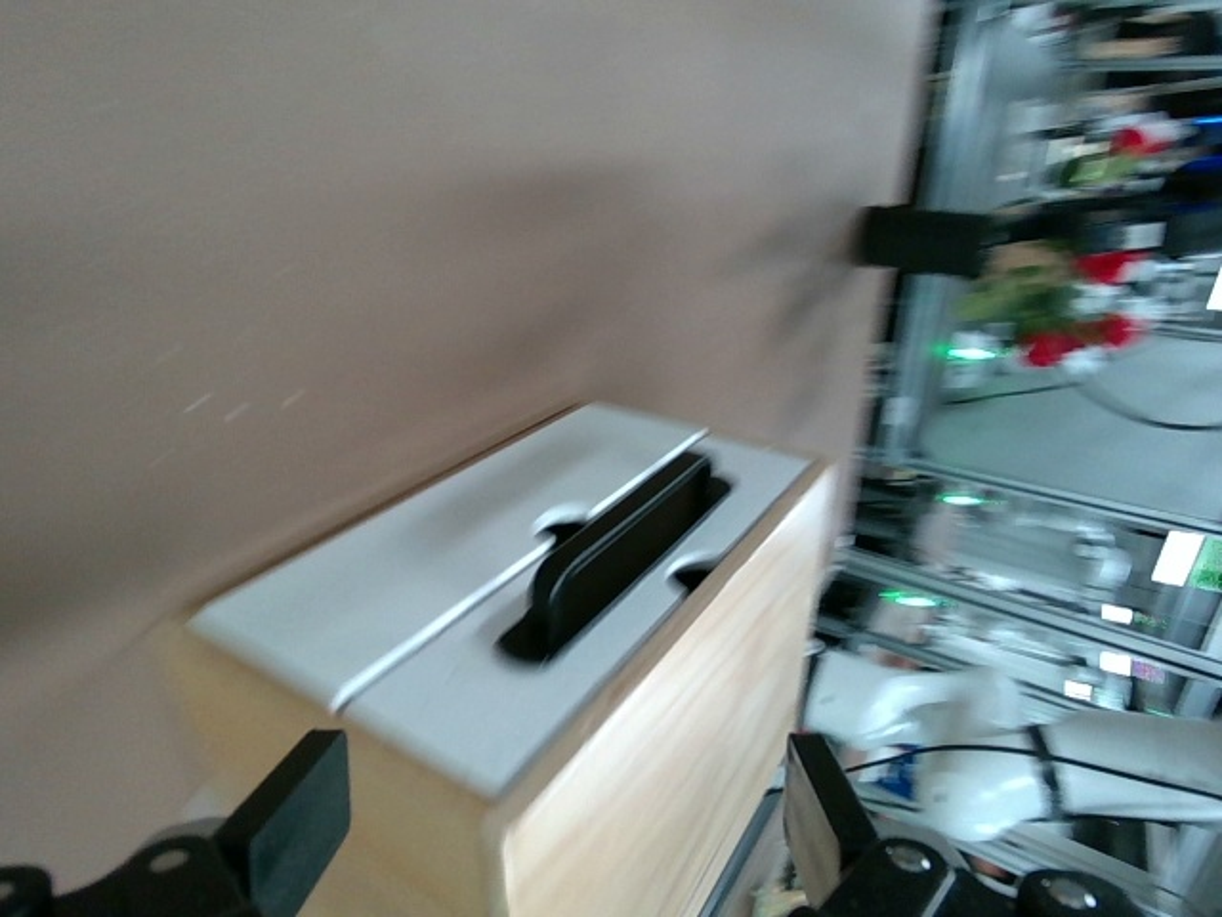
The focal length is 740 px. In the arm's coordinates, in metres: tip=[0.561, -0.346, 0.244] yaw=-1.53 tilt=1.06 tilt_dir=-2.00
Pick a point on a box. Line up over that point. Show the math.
Box: at (554, 648)
Going straight down, the gripper lands at: (37, 475)
Gap right in the picture ≈ 0.101 m
Gap up in the picture ≈ -0.088 m
Picture right, in the arm's axes = (cos(yaw), sin(yaw)) = (cos(-1.53), sin(-1.53)) = (0.041, -0.999)
Picture up, in the arm's axes = (-sin(yaw), cos(yaw)) = (0.999, 0.041)
Move = gap right * picture right + gap up * picture up = 0.101 * (0.041, -0.999) + (-0.088) * (0.999, 0.041) = (-0.084, -0.105) m
New position = tip + move = (0.561, -0.346) + (-0.084, -0.105) = (0.477, -0.451) m
Length of the move = sqrt((-0.084)^2 + (-0.105)^2) = 0.134 m
Lined up before the move (within 0.02 m)? 0.134 >= 0.02, so no
